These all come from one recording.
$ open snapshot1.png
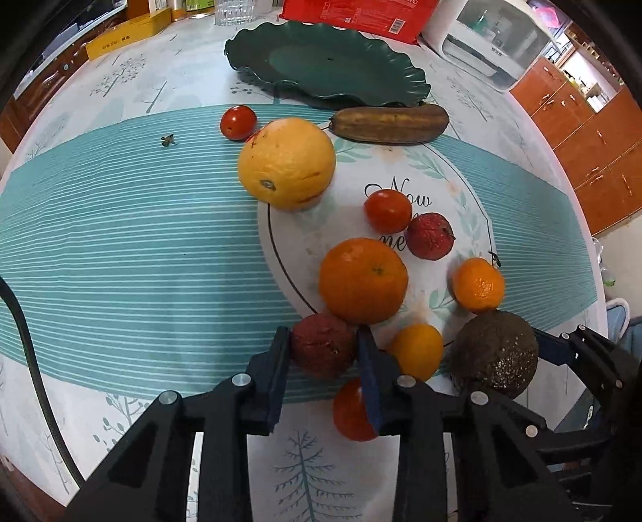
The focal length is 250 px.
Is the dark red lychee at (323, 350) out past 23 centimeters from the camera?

Nope

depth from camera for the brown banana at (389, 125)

16.2 centimeters

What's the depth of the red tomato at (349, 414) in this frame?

10.2 centimeters

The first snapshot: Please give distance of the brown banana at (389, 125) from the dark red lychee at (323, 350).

16.7 centimeters

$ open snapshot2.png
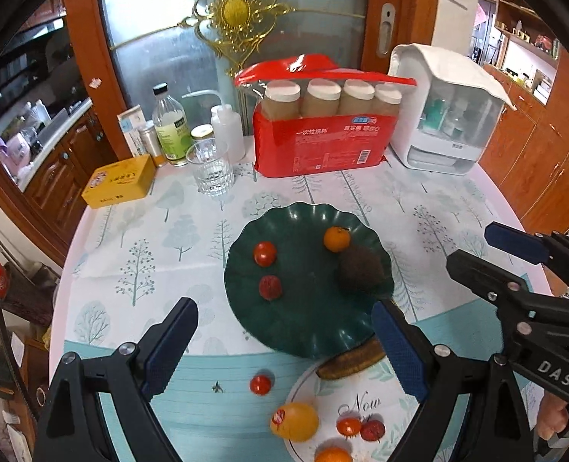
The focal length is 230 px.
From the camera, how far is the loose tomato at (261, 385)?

23.3 centimeters

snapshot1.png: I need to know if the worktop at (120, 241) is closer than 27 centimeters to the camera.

Yep

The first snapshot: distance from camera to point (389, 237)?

16.1 centimeters

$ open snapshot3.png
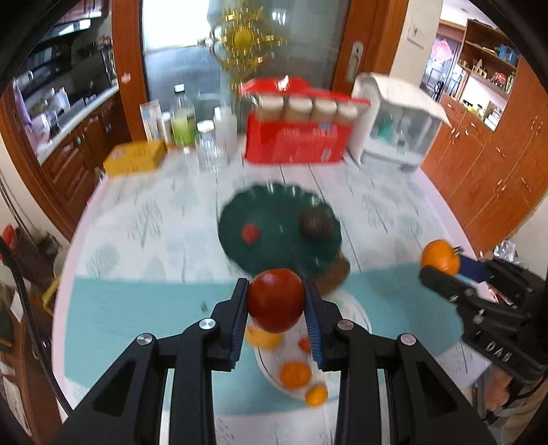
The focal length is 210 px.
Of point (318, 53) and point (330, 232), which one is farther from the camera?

Point (318, 53)

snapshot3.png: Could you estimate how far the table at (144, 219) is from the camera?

40.8 centimeters

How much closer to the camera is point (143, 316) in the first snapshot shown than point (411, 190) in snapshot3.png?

45.9 centimeters

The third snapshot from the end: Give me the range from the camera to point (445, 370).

14.3 centimeters

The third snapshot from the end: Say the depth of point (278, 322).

13.1 centimeters

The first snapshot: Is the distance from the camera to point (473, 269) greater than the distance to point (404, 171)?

Nope

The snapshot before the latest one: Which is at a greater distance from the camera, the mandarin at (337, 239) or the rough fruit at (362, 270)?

The mandarin

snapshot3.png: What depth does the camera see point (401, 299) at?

35.9 centimeters

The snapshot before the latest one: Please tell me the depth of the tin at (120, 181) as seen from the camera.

41.0 centimeters

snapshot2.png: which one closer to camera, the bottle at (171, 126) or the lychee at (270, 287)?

The lychee

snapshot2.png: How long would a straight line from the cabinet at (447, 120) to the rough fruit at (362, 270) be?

40.1 centimeters

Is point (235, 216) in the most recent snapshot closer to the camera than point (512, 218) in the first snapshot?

Nope

